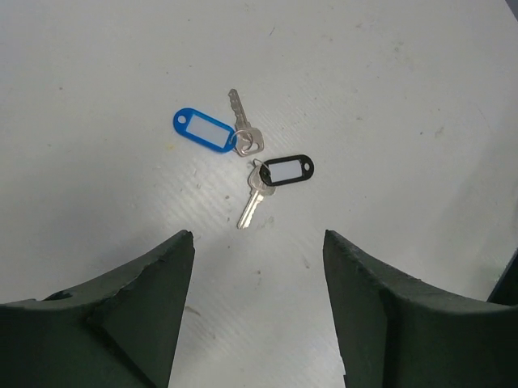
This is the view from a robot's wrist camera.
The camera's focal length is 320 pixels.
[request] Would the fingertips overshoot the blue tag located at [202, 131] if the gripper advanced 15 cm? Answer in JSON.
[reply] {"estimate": true}
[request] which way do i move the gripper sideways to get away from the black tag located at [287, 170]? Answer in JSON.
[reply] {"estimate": "left"}
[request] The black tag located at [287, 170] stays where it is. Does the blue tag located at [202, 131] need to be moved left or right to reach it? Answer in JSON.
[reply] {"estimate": "right"}
